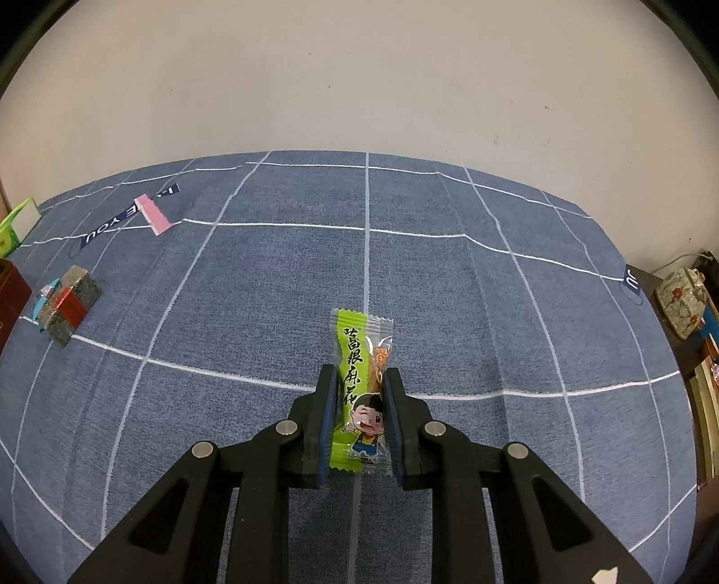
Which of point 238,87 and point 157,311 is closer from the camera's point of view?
point 157,311

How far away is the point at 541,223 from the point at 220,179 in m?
0.359

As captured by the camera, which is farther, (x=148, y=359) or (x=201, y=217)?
(x=201, y=217)

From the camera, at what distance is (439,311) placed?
0.527 feet

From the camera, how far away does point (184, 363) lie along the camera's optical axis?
0.413ft

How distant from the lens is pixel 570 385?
0.130m

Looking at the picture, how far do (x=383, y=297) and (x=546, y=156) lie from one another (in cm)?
33.9

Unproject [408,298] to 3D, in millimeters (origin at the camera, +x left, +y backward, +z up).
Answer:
(-30, -165, 4)

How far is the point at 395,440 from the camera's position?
7.8cm

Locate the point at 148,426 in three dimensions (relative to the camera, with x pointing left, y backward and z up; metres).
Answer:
(0.106, -0.100, -0.061)

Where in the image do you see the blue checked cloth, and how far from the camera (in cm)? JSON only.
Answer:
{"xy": [270, 288], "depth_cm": 16.3}

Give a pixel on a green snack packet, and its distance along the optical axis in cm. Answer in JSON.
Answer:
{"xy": [362, 387], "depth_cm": 11.1}

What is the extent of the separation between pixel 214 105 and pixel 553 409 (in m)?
0.461

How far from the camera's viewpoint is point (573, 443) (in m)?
0.106

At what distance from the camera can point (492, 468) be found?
0.062 m

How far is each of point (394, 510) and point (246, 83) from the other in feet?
1.376

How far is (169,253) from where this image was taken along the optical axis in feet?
0.586

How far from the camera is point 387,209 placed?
0.743 ft

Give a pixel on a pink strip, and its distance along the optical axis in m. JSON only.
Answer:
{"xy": [153, 218], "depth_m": 0.209}

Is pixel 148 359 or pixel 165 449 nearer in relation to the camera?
pixel 165 449
